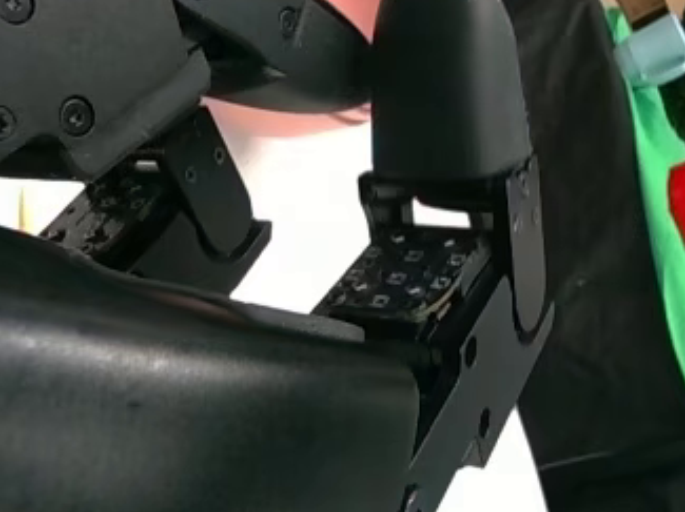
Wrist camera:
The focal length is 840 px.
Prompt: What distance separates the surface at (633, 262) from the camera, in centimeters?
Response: ~89.1 centimeters.

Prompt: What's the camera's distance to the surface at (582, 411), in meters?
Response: ~0.896 meters.

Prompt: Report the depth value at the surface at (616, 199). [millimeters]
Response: ~919 millimeters.

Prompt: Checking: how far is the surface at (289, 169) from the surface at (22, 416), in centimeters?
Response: ~37.6 centimeters.

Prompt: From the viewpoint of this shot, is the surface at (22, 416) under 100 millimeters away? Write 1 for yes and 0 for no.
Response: 1

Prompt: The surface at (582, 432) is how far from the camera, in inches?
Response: ~35.0 inches.

